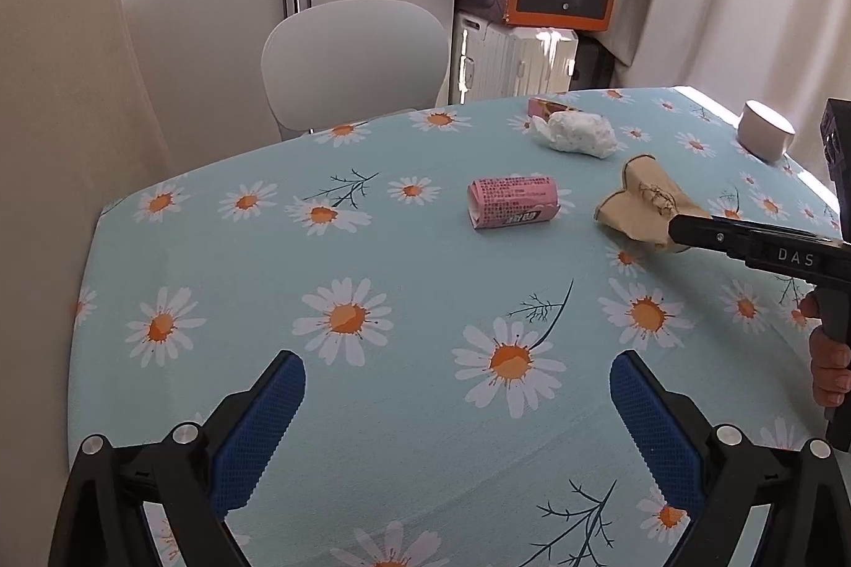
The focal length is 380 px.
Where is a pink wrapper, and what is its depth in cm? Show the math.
Location: (513, 204)
Opposite edges: (511, 176), (515, 225)
Apparent size = √((515 - 511)² + (225 - 176)²) = 49 px
Actual size ≈ 3.6 cm
Depth = focal length × actual size / apparent size = 380 × 3.6 / 49 = 27.9 cm
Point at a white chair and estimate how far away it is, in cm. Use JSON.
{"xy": [352, 62], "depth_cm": 67.9}
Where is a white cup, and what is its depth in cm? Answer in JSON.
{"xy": [765, 139], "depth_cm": 42.0}
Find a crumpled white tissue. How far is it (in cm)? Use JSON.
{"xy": [578, 136], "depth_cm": 34.7}
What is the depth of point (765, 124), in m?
0.406
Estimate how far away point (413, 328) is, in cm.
21.8
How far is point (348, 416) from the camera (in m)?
0.176
